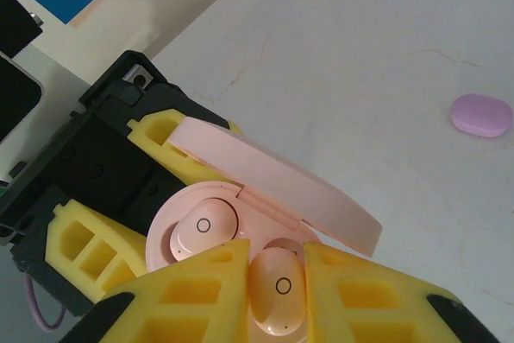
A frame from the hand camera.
Estimate from the photo: is the lid more than 0.05 meters from the gripper's fingertips in a straight line? Reply YES or NO.
Answer:
NO
Is the peach case at (277, 196) situated within 0.01 meters of the tips of the gripper's fingers, straight-line? Reply YES or NO.
Answer:
NO
